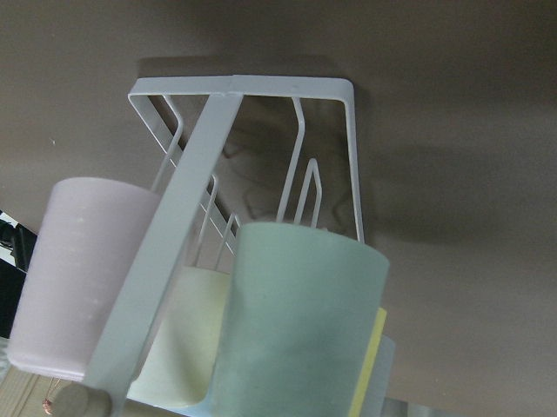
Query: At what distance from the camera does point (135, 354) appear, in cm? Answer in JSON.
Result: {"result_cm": 14.7}
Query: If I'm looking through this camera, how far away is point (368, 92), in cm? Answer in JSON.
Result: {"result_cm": 20.9}
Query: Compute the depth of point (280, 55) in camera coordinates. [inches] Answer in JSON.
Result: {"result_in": 8.0}
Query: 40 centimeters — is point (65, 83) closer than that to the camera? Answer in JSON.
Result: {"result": true}
